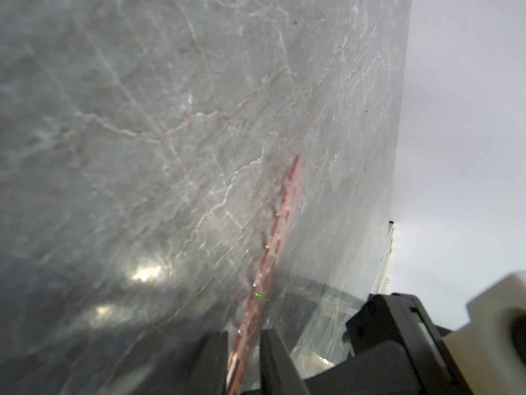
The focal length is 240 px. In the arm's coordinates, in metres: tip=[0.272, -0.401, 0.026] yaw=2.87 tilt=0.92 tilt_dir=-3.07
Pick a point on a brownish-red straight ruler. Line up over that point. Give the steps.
Brownish-red straight ruler: pixel (251, 324)
Going straight down, the gripper lands at: (223, 333)
Offset right in the picture ≈ 0.020 m
Offset up in the picture ≈ -0.007 m (measured in the arm's xy plane; from this camera angle, the point appears above the landing spot)
Picture right, in the arm's axes = (cos(yaw), sin(yaw)) = (cos(2.87), sin(2.87)) = (-0.963, 0.268)
Picture up, in the arm's axes = (-sin(yaw), cos(yaw)) = (-0.268, -0.963)
Move = offset right · picture right + offset up · picture up = 0.020 · (-0.963, 0.268) + (-0.007) · (-0.268, -0.963) = (-0.017, 0.012) m
Goal = tip + move = (0.272, -0.401) + (-0.017, 0.012) = (0.255, -0.389) m
Length of the move = √((-0.017)² + 0.012²) = 0.021 m
Lined up to begin with (within 0.02 m)? 0.021 ≥ 0.02, so no
